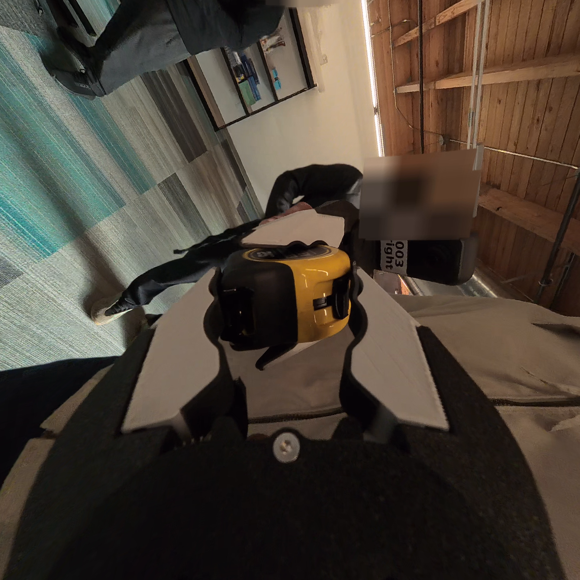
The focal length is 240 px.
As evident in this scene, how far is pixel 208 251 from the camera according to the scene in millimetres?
1092

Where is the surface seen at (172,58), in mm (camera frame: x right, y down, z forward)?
(-750, -1473, 1550)

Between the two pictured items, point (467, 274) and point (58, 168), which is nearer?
point (467, 274)

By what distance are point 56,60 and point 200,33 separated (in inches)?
35.26

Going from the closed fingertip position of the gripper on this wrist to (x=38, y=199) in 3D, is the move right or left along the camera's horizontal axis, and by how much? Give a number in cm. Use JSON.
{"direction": "left", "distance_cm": 119.0}

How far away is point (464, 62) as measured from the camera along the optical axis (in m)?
3.011

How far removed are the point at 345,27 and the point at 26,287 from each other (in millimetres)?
5435

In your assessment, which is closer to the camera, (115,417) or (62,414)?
(115,417)

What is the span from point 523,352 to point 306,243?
0.249 m

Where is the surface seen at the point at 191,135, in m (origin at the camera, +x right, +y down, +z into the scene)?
(-1.276, -1.997, 3.139)

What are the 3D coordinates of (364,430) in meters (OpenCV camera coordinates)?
(0.022, 0.041, 0.070)

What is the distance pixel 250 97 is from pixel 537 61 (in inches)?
142.84

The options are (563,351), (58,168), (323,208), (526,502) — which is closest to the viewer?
(526,502)

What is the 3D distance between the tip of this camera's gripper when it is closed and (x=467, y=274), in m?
0.140

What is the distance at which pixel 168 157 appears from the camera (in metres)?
2.421

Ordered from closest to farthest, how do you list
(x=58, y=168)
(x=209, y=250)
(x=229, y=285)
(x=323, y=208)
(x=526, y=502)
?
(x=526, y=502) → (x=229, y=285) → (x=323, y=208) → (x=209, y=250) → (x=58, y=168)

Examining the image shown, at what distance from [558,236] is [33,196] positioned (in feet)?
11.490

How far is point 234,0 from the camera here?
4.290ft

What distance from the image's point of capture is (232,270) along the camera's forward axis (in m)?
0.122

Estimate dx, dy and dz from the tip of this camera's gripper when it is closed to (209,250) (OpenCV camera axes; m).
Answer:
(-0.363, -0.164, 0.941)

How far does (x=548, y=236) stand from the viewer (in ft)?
7.422

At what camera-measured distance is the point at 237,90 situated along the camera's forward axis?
158.03 inches

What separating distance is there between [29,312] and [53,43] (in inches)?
68.28

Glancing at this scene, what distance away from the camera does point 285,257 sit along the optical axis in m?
0.135

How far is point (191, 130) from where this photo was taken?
3.188 metres

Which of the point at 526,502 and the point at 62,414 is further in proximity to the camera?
the point at 62,414

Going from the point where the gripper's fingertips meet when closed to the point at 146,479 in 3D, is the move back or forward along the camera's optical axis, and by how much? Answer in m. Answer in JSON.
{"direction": "back", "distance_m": 0.106}
